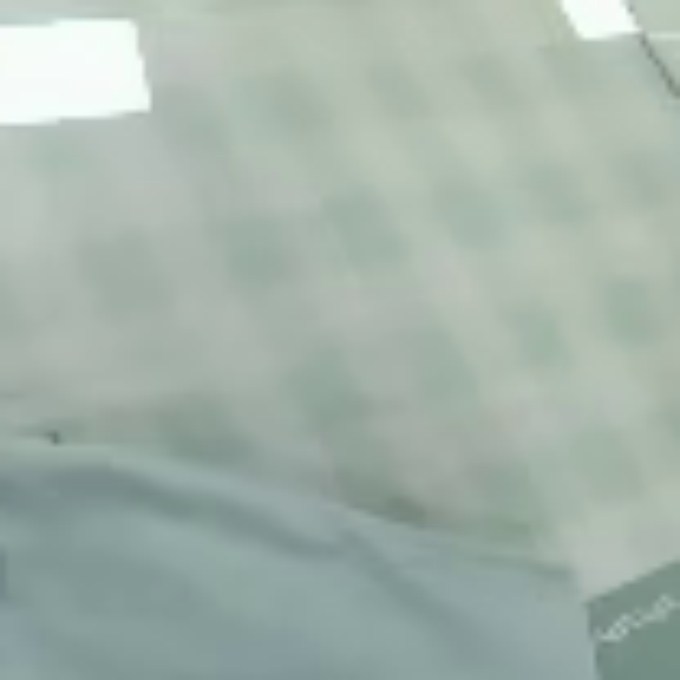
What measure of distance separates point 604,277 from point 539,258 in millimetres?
46

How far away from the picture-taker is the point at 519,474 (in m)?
0.773

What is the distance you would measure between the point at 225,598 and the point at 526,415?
22.3 centimetres

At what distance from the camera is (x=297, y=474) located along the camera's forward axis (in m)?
0.694

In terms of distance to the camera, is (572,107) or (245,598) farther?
(572,107)

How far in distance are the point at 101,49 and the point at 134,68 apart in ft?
0.060

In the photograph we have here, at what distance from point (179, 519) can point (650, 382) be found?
0.326 meters

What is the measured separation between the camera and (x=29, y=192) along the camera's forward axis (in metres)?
0.692

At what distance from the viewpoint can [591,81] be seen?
0.987 meters

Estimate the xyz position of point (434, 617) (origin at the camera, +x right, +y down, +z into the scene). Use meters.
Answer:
(0.042, 0.123, 0.694)

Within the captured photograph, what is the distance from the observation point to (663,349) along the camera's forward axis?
0.889m

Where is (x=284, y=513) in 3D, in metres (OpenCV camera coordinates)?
(-0.024, 0.074, 0.676)

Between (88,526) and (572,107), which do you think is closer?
(88,526)

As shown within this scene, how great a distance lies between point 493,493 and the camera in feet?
2.480

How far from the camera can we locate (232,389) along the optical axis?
0.698 metres

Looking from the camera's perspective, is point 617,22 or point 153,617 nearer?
point 153,617

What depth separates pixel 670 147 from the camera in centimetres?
99.8

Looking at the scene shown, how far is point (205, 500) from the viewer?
656 millimetres

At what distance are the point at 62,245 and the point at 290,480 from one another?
0.144 m

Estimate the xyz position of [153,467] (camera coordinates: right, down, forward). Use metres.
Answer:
(-0.077, 0.052, 0.648)

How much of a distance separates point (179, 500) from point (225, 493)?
0.076 ft
